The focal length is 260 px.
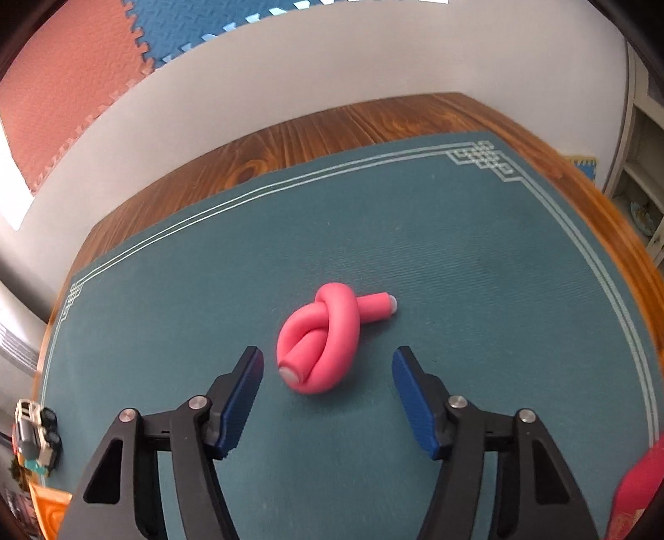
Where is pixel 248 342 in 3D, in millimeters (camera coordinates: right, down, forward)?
(-57, 49, 163)

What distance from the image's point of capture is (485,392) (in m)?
0.110

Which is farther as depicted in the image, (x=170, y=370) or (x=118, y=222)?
(x=118, y=222)

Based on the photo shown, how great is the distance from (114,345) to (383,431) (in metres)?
0.269

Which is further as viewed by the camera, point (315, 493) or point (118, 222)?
point (118, 222)

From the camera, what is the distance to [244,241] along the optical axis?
0.753ft

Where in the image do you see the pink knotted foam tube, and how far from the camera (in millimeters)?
[322, 342], 127 millimeters

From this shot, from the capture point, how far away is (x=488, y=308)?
0.455ft

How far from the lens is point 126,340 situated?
19.2cm

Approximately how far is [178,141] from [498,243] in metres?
0.576

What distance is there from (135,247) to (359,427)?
14.67 inches

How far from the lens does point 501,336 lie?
4.96 inches

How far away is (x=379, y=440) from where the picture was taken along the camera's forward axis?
110mm

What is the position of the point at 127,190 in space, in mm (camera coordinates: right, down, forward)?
(-498, -204, 462)

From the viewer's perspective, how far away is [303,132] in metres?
0.378

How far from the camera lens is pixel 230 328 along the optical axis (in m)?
0.174

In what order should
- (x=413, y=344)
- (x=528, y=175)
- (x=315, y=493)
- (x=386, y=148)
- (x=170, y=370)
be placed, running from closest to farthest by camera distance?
(x=315, y=493), (x=413, y=344), (x=170, y=370), (x=528, y=175), (x=386, y=148)

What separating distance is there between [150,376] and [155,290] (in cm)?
9.8
